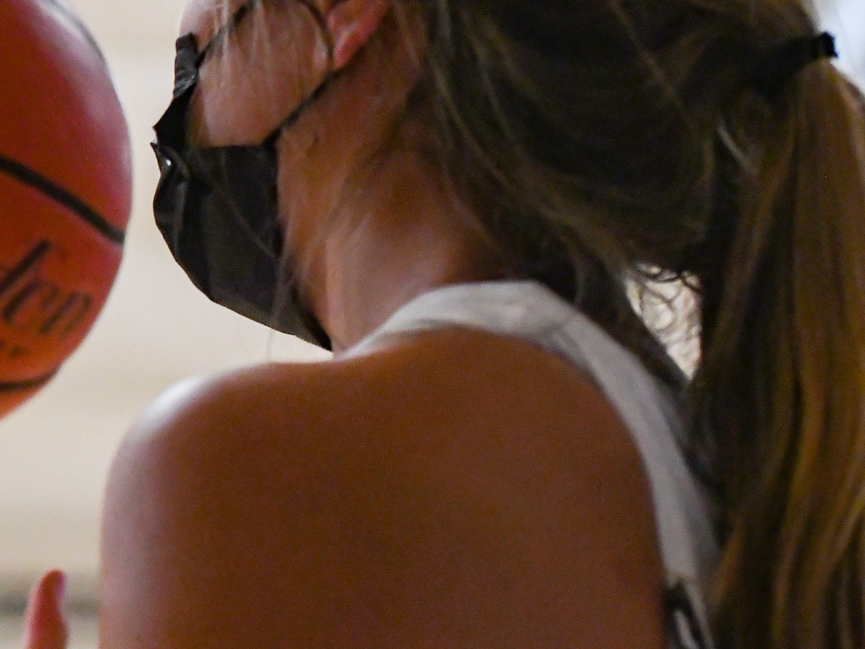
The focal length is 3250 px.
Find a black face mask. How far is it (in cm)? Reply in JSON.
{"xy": [226, 206], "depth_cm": 117.8}
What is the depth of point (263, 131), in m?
1.129
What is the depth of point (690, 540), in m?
1.005
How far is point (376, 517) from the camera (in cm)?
94.0
